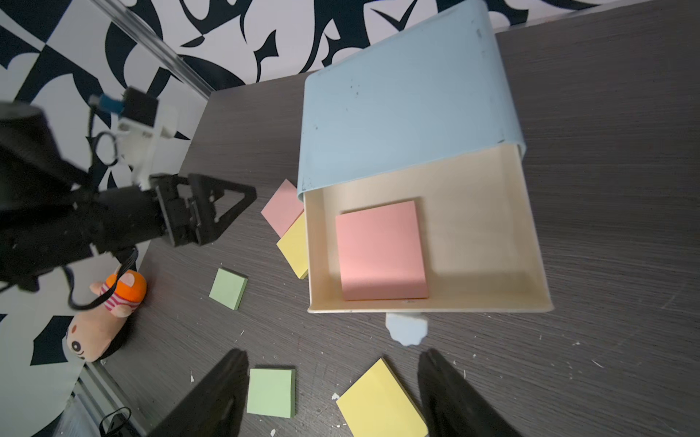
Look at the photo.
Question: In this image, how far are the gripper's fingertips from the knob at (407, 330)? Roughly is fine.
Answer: 4 inches.

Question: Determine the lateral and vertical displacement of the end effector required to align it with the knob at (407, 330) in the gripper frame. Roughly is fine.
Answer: Right by 2 inches / down by 2 inches.

